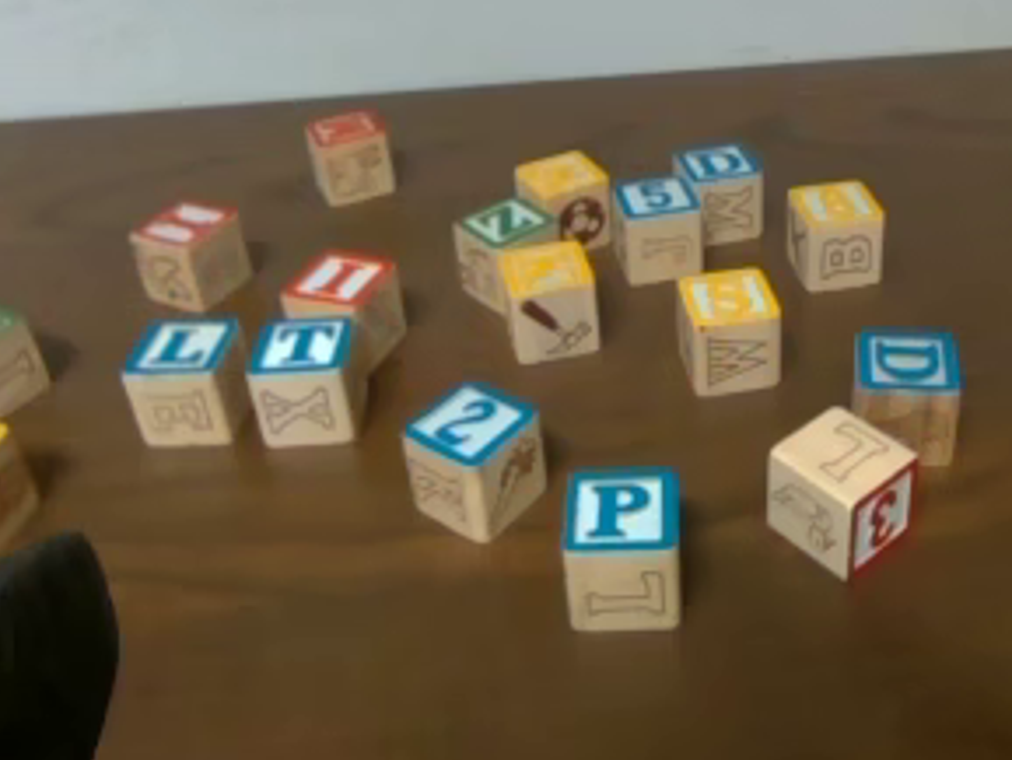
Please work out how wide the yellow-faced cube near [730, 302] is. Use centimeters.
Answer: 3.2
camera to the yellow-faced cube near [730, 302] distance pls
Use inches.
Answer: 15.0
